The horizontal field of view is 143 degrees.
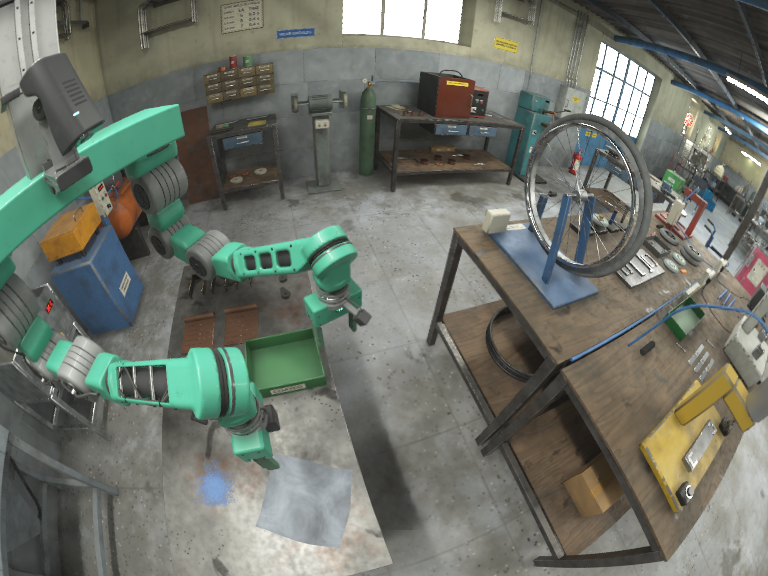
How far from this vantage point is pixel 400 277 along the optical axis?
2325 millimetres

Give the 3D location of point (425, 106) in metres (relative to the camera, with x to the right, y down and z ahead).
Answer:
(0.458, -2.002, 2.981)

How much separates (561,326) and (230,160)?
3.575m

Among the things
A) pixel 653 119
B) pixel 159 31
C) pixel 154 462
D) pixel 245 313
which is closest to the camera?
pixel 245 313

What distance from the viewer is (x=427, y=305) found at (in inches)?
84.07

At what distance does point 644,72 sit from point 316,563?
8.320 meters

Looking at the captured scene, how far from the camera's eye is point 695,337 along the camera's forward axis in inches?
35.55

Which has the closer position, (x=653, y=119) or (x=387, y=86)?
(x=387, y=86)

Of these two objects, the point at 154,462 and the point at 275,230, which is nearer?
the point at 154,462

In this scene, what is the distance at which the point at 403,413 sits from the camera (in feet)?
5.130

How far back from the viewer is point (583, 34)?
2.894 metres

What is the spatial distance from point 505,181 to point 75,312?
16.069 ft

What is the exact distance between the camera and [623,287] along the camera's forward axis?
1111mm

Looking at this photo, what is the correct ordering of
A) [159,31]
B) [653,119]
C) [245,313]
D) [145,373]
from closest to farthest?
1. [145,373]
2. [245,313]
3. [159,31]
4. [653,119]

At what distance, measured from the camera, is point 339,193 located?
3.239 m

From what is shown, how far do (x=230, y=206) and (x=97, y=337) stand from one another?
1943 mm

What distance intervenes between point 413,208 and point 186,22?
124.40 inches

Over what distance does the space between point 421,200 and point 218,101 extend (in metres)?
2.401

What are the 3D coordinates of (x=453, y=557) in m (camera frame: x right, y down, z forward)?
(0.319, 1.239, 1.011)

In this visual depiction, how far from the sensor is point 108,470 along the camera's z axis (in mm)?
1047

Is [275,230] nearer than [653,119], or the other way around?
[275,230]

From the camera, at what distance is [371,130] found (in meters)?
3.191

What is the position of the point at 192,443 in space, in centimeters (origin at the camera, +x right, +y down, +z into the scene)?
(-47.8, 38.8, 59.9)
